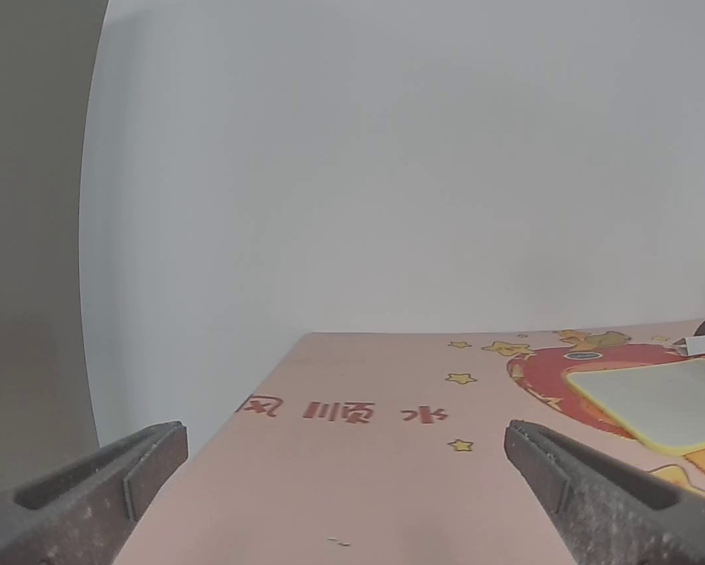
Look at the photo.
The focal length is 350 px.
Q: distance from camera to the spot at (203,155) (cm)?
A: 57.2 cm
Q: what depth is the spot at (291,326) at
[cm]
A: 60.1 cm
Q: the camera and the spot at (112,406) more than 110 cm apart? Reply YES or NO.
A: NO
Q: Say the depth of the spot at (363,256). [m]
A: 0.590 m
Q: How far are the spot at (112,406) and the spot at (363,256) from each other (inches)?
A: 23.8 in
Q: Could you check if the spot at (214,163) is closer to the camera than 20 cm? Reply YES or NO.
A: NO
